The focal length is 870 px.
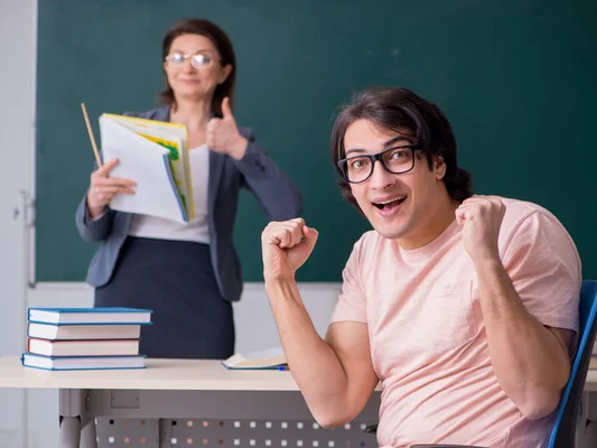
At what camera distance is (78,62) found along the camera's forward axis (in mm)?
3980

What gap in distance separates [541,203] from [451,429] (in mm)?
2543

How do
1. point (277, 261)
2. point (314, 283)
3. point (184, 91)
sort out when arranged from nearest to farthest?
point (277, 261) → point (184, 91) → point (314, 283)

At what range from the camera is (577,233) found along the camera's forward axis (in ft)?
13.0

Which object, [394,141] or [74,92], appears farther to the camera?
[74,92]

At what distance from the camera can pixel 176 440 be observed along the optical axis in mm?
2409

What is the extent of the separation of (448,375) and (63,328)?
101cm

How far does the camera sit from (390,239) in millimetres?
1830

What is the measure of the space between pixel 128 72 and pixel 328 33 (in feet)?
3.08

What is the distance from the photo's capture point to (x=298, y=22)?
4.00m

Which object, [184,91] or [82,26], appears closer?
[184,91]

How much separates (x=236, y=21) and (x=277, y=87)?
357mm

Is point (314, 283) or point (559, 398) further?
point (314, 283)

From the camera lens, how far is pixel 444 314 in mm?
1670

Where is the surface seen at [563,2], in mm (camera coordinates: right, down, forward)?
(1224, -1020, 4013)

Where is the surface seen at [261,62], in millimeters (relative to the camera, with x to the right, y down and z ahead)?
(-170, -742, 3988)

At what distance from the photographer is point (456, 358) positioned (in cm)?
166

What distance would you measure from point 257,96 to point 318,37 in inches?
15.5

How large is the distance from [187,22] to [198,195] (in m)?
0.60

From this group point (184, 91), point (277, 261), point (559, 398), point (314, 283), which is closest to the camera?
point (559, 398)

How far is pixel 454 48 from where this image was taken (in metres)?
4.01

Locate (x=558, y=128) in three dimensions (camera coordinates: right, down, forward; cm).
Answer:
(119, -44, 399)

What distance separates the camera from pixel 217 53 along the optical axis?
2985mm
